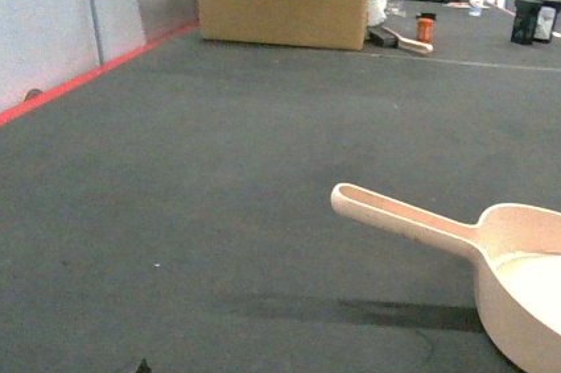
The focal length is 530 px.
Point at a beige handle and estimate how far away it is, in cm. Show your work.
Pixel: (353, 202)
Edge pixels: (331, 194), (477, 245)
Size in the image = sqrt((477 - 331)^2 + (245 - 194)^2) = 155 px
Real size ≈ 12.1 cm
Depth = focal length * real size / size in the image = 530 * 12.1 / 155 = 41.4 cm
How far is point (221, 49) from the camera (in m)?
1.39
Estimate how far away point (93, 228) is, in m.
0.55
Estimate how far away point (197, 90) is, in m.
1.03
